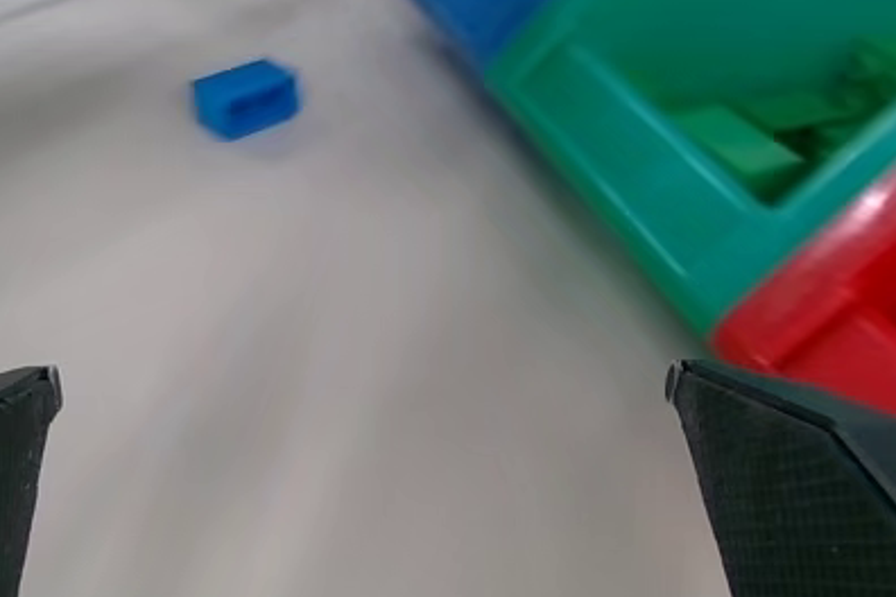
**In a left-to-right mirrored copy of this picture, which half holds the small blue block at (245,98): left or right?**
right

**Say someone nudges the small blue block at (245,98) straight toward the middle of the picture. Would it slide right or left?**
right

